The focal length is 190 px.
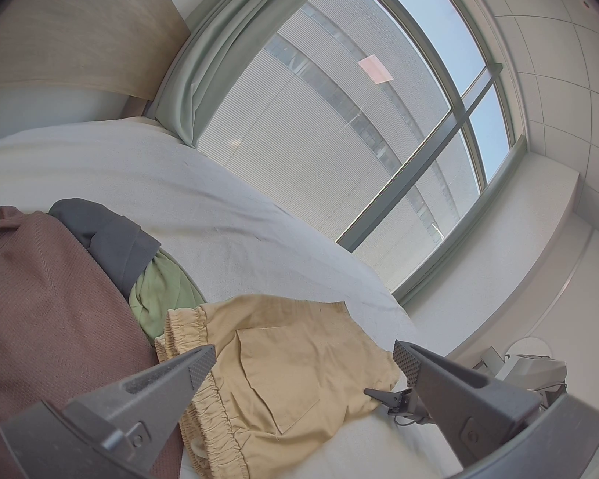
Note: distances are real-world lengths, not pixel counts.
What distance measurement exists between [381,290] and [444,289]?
1102 millimetres

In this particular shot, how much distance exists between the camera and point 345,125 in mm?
1153

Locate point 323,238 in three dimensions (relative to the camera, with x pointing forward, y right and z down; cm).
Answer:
(121.9, 15.1, -0.8)

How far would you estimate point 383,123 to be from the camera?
46.82 inches

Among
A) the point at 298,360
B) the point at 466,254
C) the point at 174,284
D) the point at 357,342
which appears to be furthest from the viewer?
the point at 466,254

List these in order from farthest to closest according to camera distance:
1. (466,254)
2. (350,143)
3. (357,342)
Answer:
(466,254)
(350,143)
(357,342)

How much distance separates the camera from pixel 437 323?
1567 millimetres

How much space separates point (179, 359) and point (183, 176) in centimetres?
58.6

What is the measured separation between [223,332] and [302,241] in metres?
0.687

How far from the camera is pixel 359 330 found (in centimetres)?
47.8

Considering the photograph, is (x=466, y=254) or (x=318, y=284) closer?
(x=318, y=284)

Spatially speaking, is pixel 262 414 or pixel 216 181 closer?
pixel 262 414

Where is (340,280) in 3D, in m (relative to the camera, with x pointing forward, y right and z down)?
(0.757, 0.167, 0.168)

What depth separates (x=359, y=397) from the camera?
256mm

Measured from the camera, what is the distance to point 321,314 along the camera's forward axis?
1.359 feet

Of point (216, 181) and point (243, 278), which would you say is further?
point (216, 181)

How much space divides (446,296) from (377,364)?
1844 mm

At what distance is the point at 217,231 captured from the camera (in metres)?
0.419

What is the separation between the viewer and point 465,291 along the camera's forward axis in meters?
1.495

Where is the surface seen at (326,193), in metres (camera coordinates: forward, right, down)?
(1.380, 0.196, -0.339)

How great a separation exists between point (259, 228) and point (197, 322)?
487mm

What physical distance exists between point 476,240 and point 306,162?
194.0 cm

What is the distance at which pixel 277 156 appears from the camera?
3.816ft
